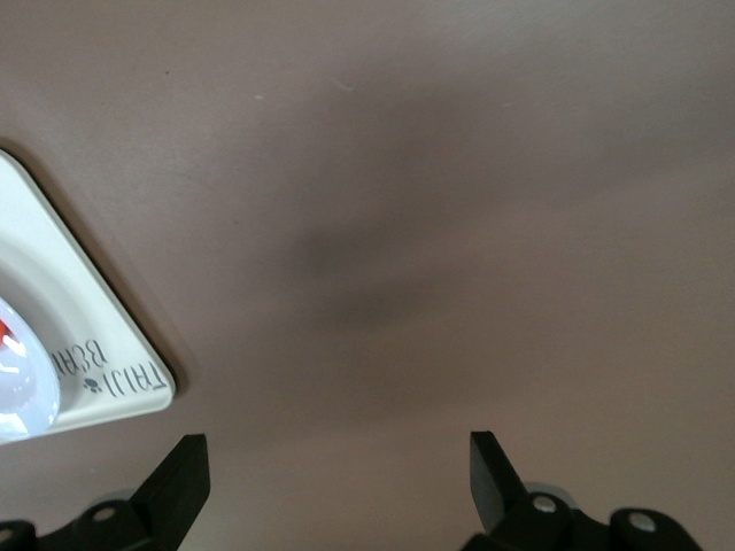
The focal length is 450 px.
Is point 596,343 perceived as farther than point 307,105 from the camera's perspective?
Yes

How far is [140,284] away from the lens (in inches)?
14.75

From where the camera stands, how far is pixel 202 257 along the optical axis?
34.8 cm

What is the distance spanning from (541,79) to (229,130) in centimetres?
19.6

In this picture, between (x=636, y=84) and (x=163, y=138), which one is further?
(x=163, y=138)

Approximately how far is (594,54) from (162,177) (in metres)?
0.287

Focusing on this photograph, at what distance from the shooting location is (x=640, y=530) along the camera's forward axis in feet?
0.302

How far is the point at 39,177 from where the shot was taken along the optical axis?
345mm

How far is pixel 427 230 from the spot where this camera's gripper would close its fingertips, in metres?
0.169

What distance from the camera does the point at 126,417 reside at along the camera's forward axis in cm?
46.5

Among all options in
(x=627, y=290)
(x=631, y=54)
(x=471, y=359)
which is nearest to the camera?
(x=631, y=54)

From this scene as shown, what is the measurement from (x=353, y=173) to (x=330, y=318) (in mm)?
117

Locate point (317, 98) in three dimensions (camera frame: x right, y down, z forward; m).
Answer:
(-0.032, -0.111, 0.273)

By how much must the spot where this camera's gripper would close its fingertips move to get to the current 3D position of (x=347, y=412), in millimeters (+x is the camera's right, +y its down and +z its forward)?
(-9, 60, 230)

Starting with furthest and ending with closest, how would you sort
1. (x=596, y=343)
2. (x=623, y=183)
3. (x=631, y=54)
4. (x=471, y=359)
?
(x=471, y=359) > (x=596, y=343) > (x=623, y=183) > (x=631, y=54)

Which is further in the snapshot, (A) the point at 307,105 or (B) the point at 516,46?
(A) the point at 307,105

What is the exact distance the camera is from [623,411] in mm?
333

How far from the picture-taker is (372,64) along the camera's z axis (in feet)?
0.845

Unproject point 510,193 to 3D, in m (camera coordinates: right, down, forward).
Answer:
(0.087, -0.052, 0.275)

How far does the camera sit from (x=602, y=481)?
370 mm

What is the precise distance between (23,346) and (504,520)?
0.473 meters

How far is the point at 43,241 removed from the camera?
36.9 cm

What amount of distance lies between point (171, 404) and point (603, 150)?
43.0 cm

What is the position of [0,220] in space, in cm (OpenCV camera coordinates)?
(-30.9, -4.7, 36.8)

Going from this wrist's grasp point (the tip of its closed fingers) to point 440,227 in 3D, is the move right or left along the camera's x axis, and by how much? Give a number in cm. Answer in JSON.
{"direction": "right", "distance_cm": 5.7}

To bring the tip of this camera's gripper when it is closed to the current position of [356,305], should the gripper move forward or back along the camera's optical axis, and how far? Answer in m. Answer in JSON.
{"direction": "forward", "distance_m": 0.175}

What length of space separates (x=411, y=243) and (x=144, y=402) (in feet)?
1.062
